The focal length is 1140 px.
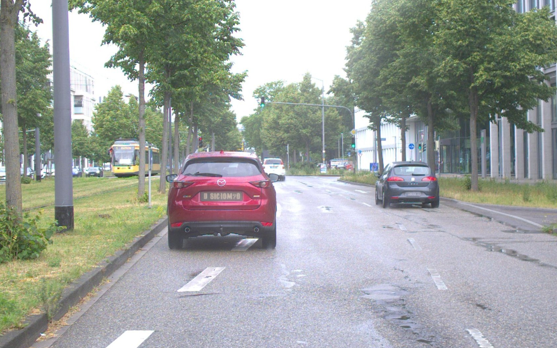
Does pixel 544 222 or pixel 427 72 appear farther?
pixel 427 72

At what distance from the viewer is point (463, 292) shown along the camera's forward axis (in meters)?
13.0

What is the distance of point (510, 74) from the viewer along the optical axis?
42708mm

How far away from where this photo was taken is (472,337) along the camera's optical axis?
31.9 ft

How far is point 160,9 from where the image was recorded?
33.7 meters

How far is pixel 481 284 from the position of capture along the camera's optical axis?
1387 cm

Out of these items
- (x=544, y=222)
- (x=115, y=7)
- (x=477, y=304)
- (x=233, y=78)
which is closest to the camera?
(x=477, y=304)

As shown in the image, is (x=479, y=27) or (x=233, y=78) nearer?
(x=479, y=27)

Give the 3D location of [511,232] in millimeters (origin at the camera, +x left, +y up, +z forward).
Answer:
(-4926, -1232, 24065)

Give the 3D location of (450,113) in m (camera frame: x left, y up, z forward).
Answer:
(-8.51, 2.97, 56.44)

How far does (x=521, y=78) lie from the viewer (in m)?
43.1

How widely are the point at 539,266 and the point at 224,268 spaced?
432cm

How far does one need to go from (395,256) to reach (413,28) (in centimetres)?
2998

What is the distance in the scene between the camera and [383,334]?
32.1ft

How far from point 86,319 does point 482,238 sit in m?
12.6

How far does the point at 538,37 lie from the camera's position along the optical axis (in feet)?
139

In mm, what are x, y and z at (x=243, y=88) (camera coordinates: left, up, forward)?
(2289, 5579, 75070)

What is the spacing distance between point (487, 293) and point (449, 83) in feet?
111

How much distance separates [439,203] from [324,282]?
837 inches

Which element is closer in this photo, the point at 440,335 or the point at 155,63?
the point at 440,335

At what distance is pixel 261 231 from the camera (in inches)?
720

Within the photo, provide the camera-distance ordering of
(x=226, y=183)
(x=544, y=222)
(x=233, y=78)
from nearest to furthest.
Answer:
(x=226, y=183), (x=544, y=222), (x=233, y=78)

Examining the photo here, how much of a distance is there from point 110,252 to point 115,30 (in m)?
19.6
